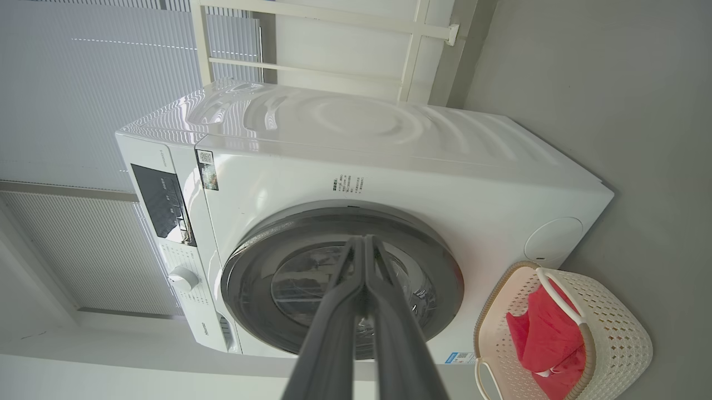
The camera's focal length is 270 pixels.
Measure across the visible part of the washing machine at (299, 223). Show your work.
Actual size ≈ 76.8 cm
Edges: (140, 204), (565, 257)
Size in pixels = √((565 - 140)² + (257 - 204)²) = 428 px
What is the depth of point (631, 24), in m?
0.454
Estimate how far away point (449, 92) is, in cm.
113.1
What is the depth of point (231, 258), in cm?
45.1
